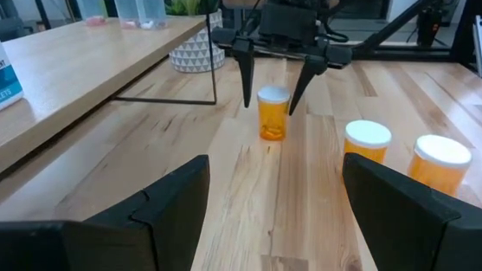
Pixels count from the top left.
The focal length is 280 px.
Query: I'd like the distance from the camera to the white bottle located at (150, 1). (in mm) Roughly is fine.
Result: 349 millimeters
Query: lateral offset of the white bottle located at (150, 1) from the gripper fingers? (in mm) Roughly is fine.
Result: left by 137 millimeters
Query: Right or left: which way to slide the gripper toward the white cap located at (367, 133)?
Result: right
Query: Estimate how much forward motion is left before the fingertips come level with the white cap located at (367, 133). (in mm) Roughly is fine.
Result: 165 millimeters
Query: End effector frame, image vertical: up or down toward the white bottle located at (150, 1)?
Result: up
